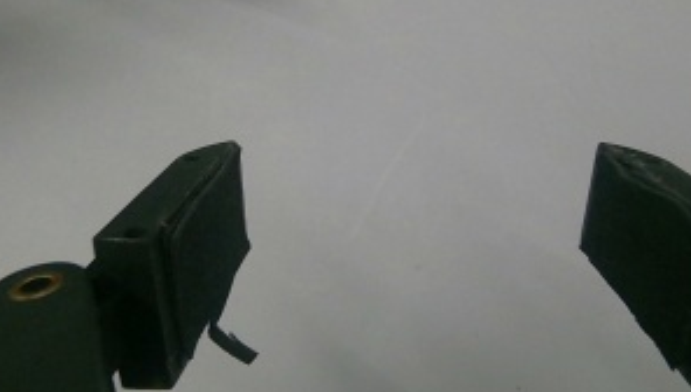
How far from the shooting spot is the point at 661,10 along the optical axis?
0.26 meters

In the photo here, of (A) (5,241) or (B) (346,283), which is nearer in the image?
(B) (346,283)

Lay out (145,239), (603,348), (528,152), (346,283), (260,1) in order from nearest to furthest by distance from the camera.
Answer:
1. (145,239)
2. (603,348)
3. (346,283)
4. (528,152)
5. (260,1)

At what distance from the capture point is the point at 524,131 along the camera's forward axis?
0.21m

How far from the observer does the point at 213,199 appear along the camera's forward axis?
0.09 metres

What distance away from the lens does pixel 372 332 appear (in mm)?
161

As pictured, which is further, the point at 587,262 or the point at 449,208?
the point at 449,208

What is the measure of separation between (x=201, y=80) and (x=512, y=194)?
0.17 metres

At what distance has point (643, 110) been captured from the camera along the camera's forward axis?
0.21 meters

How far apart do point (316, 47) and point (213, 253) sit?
0.669 ft

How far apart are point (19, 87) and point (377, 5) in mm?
200

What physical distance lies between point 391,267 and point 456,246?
0.95 inches

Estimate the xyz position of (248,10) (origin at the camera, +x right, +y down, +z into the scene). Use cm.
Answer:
(-5.9, -11.3, 30.6)

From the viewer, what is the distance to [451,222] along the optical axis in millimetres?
184

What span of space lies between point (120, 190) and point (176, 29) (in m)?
0.13

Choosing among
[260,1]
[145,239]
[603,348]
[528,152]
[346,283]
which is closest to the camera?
[145,239]

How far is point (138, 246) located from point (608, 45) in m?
0.25

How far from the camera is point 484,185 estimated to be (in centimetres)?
19.4

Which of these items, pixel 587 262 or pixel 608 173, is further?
pixel 587 262

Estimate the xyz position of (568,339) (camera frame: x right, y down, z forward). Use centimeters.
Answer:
(6.7, 4.3, 15.0)

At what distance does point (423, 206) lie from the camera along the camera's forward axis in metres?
0.19

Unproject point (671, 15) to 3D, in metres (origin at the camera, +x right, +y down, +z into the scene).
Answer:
(0.172, -0.095, 0.252)

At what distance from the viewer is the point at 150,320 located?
72 millimetres
